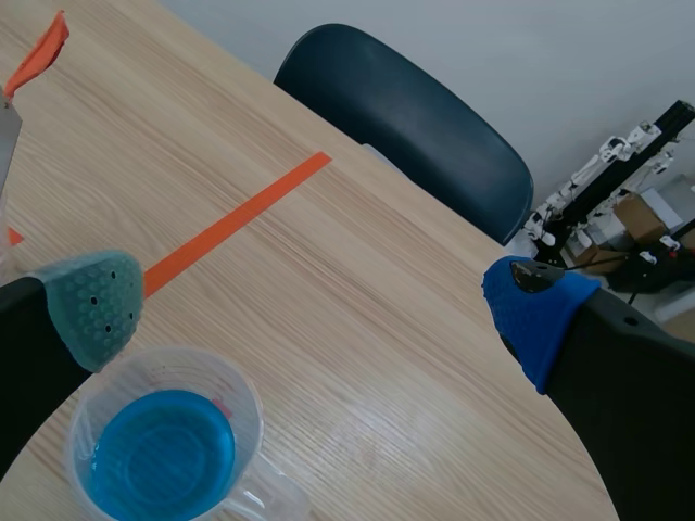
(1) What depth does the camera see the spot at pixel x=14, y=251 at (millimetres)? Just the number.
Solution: 320
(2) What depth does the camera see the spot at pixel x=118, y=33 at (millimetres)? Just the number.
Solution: 529
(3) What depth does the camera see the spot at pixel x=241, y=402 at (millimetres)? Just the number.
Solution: 243
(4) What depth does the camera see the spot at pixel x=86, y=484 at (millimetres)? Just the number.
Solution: 214
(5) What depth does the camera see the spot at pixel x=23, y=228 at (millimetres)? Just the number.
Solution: 333
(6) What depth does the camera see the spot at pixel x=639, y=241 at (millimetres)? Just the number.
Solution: 1761
